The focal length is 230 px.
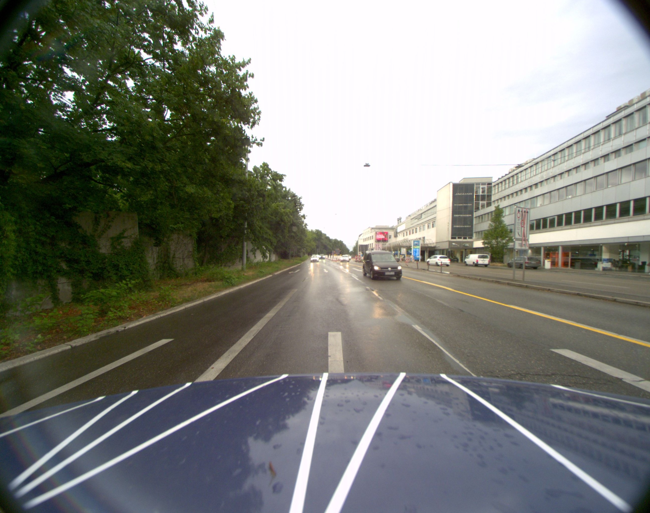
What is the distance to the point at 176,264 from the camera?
13.0m

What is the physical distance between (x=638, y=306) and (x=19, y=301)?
663 inches

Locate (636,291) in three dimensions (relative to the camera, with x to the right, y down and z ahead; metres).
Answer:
(14.05, 1.45, 10.36)

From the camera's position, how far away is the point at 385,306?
24.0 feet

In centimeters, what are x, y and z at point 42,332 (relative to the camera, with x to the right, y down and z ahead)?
(-587, 153, 472)

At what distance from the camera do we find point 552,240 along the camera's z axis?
31292mm

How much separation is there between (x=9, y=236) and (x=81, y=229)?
146 inches

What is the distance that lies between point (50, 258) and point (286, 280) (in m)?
10.7

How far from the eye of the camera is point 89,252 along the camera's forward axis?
7.64 meters

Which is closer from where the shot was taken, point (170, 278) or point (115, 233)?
point (115, 233)

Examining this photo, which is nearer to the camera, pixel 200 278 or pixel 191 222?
pixel 191 222

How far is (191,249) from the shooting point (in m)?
13.5

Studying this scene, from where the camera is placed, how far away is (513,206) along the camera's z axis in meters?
41.6

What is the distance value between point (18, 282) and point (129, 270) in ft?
8.25

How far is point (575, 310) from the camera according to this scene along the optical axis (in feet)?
20.9

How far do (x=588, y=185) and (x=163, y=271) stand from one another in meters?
45.2

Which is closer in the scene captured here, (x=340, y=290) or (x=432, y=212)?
(x=340, y=290)

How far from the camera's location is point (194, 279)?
12211 millimetres

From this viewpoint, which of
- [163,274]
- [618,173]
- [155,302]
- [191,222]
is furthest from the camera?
[618,173]

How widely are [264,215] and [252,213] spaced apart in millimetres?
9197

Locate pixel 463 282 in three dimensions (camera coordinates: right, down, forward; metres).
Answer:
(7.65, 1.30, 12.73)

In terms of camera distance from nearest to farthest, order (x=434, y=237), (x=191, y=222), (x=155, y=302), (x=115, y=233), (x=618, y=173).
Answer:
(x=155, y=302) < (x=115, y=233) < (x=191, y=222) < (x=618, y=173) < (x=434, y=237)

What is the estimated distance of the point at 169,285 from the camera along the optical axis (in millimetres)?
10695
